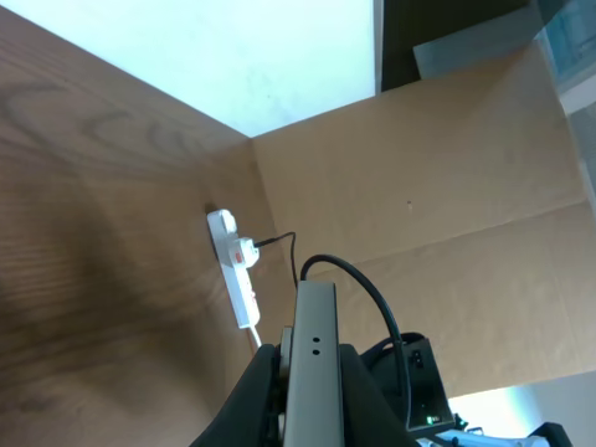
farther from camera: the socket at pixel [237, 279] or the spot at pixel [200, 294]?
socket at pixel [237, 279]
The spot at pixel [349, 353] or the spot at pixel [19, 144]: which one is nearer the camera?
spot at pixel [349, 353]
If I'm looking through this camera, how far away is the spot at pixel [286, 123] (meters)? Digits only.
1.073
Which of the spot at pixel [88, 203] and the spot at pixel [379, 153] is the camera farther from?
spot at pixel [379, 153]
